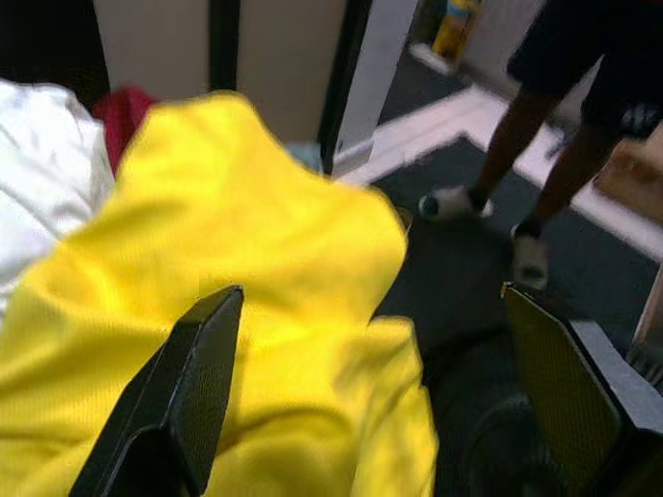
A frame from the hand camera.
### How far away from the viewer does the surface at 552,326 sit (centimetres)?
9 centimetres

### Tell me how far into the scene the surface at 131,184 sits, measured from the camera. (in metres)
0.14 metres

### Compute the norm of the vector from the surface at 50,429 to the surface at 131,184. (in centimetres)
8 centimetres

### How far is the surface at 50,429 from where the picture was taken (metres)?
0.11 metres

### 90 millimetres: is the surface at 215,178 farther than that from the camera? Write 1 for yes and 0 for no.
1

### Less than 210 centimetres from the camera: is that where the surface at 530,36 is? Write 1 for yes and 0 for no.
1

